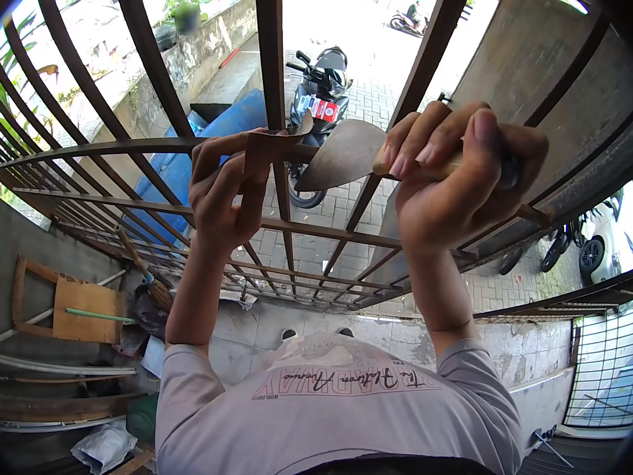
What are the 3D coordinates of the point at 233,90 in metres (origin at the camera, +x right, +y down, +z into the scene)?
(-0.770, -1.392, 1.897)

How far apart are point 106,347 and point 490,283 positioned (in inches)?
122.55

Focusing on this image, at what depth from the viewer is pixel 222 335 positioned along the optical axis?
1.334 m

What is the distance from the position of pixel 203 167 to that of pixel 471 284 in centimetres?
219.9

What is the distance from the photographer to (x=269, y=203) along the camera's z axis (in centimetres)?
193.5

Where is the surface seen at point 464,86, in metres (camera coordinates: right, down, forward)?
(0.637, -0.647, 0.752)

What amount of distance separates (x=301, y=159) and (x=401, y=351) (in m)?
1.578

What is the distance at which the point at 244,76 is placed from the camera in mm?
1968

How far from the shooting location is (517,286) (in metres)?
1.777

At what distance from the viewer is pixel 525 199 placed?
0.235m

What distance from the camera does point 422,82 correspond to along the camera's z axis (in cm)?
14.0

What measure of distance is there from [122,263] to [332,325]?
60.09 inches

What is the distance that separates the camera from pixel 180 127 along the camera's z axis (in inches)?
8.74

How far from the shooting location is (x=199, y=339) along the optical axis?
35.2 centimetres

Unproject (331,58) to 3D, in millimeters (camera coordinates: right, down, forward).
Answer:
(148, -1651, 1796)

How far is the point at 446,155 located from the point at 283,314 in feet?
4.776

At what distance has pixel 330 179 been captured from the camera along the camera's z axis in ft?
0.656
